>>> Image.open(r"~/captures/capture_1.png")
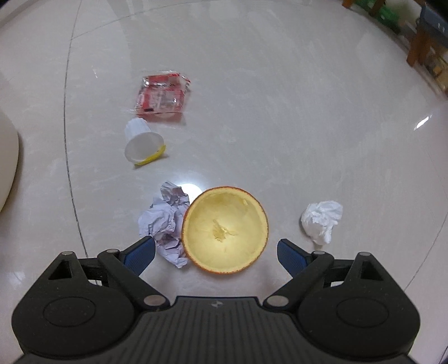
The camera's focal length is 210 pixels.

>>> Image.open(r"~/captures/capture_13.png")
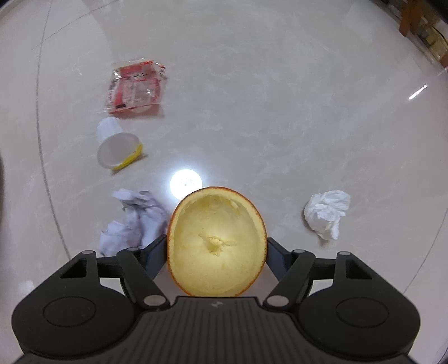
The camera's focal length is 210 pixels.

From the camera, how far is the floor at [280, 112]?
0.229 metres

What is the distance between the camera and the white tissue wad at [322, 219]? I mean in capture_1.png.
0.201 metres

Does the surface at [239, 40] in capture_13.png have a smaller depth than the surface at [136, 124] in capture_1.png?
no

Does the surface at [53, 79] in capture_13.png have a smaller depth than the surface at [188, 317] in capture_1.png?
no

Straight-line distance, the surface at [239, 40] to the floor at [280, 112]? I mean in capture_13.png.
0.148 metres

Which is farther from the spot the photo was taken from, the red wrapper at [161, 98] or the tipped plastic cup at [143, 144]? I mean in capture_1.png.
the red wrapper

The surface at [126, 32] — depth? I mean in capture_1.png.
0.329 metres

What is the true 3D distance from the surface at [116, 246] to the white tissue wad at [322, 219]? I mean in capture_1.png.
0.225 metres

